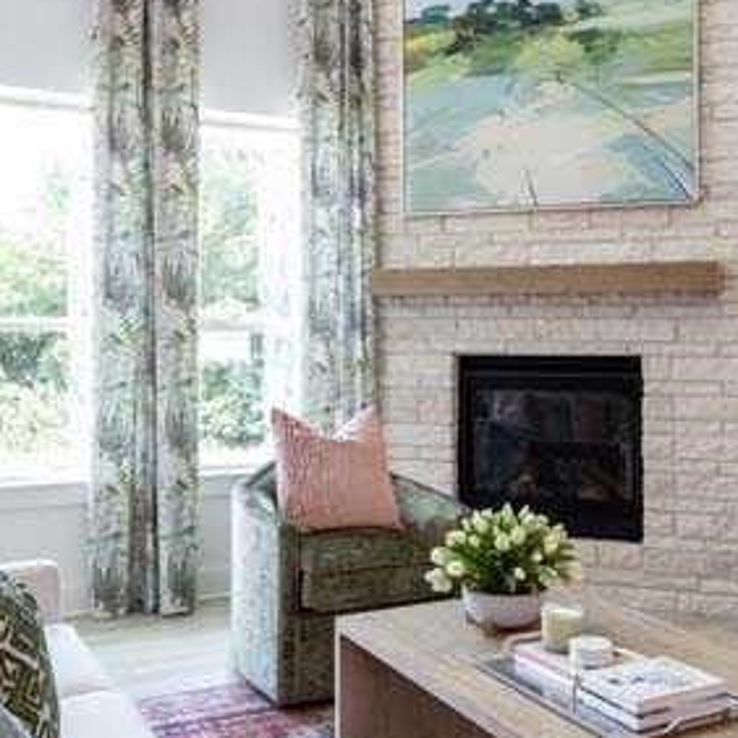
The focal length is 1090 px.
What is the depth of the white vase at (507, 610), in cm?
259.6
